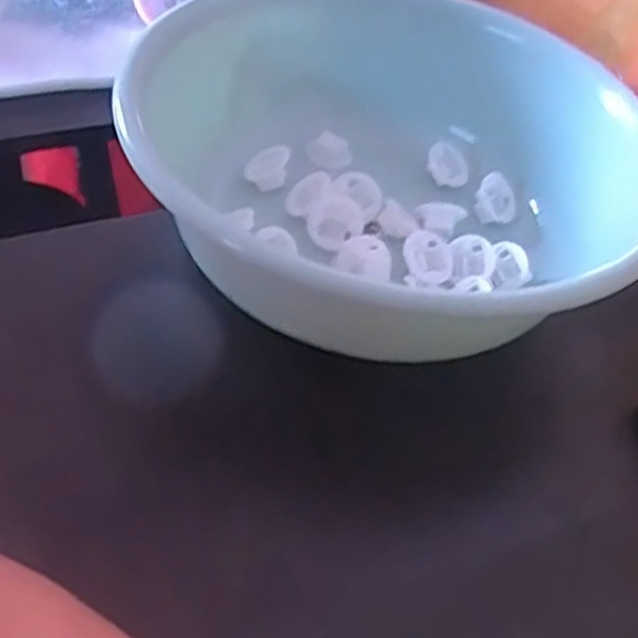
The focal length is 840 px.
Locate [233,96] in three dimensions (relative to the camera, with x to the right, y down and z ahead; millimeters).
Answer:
(-56, -145, 543)

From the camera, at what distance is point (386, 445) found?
1.350ft

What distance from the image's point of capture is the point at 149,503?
1.248 ft

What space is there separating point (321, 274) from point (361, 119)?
0.817 feet

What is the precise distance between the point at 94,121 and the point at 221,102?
0.100 meters

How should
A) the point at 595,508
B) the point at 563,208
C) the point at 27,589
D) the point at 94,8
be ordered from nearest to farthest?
the point at 27,589 < the point at 595,508 < the point at 563,208 < the point at 94,8

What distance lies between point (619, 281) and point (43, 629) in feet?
0.935

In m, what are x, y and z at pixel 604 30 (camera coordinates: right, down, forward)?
(0.186, -0.189, 0.560)

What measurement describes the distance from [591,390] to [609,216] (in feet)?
0.323

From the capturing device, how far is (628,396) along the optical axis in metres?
0.472

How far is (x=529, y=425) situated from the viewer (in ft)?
1.459

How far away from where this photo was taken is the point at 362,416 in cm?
42.0

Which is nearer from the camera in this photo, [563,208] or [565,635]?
[565,635]

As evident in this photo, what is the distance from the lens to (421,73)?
572 mm

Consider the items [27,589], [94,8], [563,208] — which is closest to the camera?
[27,589]

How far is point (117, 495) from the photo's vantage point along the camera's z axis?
15.13 inches

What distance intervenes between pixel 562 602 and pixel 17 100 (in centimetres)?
46.4

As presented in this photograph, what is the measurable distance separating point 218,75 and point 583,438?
306 millimetres

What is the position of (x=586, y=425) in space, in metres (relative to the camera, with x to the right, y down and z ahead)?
(0.141, 0.056, 0.456)

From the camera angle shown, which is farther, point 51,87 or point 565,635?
point 51,87

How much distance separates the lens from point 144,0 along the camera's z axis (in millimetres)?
633

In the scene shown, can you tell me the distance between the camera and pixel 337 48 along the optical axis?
565 millimetres

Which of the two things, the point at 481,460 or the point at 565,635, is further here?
the point at 481,460
